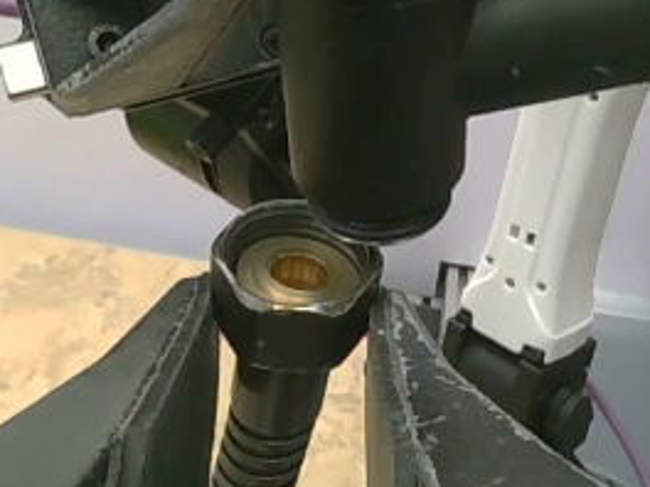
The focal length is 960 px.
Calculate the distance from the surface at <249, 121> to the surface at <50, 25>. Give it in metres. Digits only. 0.125
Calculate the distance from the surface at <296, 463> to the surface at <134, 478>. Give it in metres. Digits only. 0.061
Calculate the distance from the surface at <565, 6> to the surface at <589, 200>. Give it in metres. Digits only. 0.405
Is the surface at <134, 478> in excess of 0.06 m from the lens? yes
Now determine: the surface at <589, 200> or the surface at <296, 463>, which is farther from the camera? surface at <589, 200>
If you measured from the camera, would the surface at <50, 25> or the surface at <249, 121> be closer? surface at <50, 25>
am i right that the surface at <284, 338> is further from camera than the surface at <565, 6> yes
